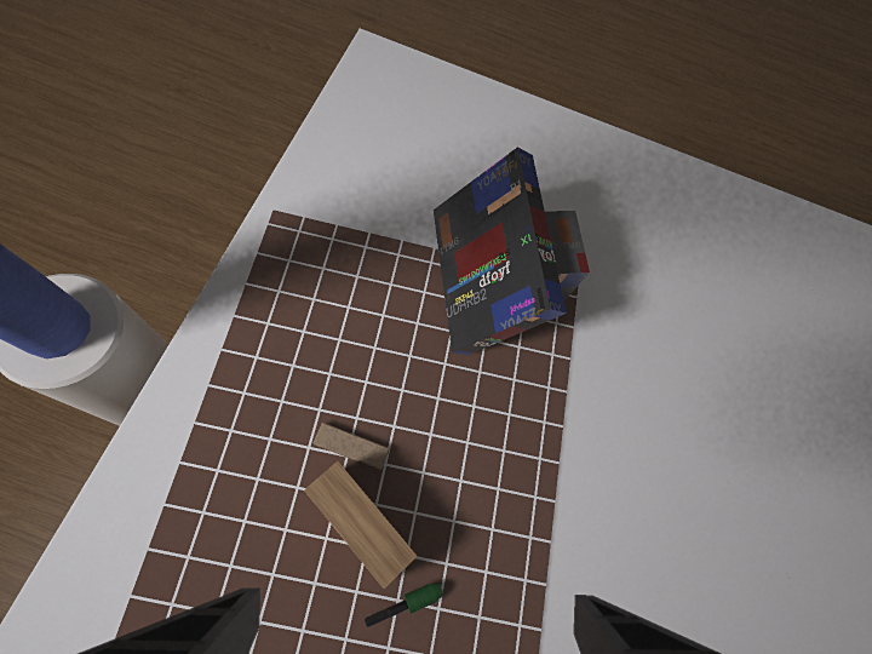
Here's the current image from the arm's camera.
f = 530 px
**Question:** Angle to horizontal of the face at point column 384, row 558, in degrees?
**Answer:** 0

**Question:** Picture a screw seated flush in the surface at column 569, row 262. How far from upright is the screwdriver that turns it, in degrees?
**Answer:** 0

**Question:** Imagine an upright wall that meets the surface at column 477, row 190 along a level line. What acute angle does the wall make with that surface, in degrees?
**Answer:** 33

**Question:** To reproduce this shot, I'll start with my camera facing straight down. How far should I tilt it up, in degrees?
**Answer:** 22

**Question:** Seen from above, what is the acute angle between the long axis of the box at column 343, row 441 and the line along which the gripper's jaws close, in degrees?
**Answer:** 19

